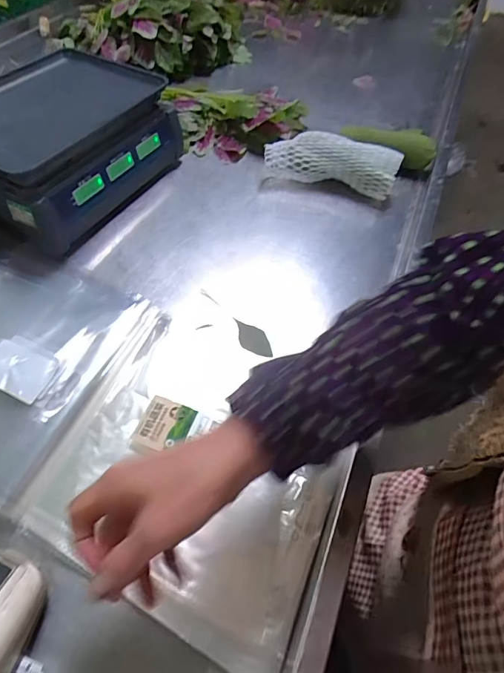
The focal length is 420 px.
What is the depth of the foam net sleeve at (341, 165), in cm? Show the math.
Opposite edges: (264, 146), (396, 176)
Actual span ≈ 23.8 cm
Span in pixels = sqrt((396 - 264)^2 + (176 - 146)^2) = 135 px
Depth = focal length * actual span / span in pixels = 420 * 23.8 / 135 = 74.0 cm
